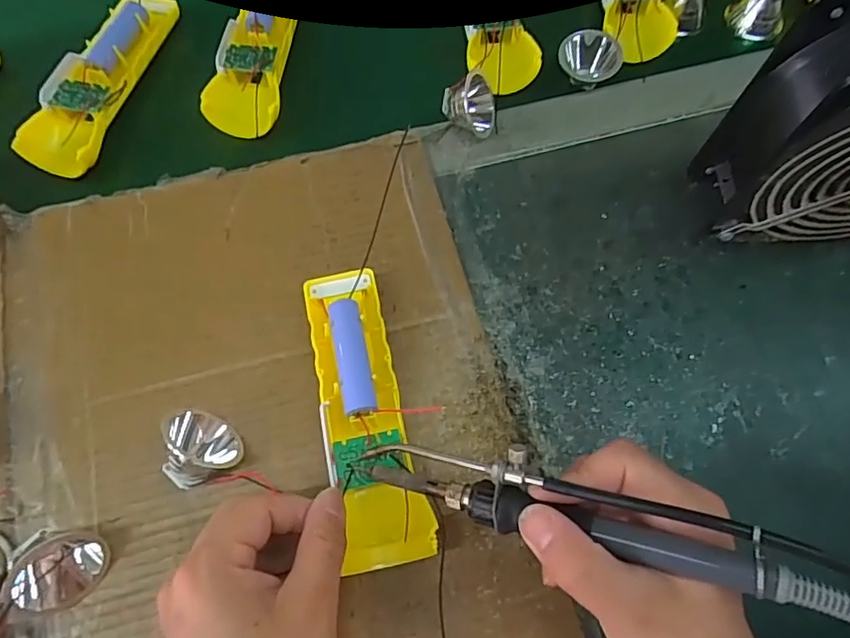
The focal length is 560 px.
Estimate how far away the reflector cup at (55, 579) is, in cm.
27.4
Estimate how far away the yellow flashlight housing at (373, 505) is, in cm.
30.2
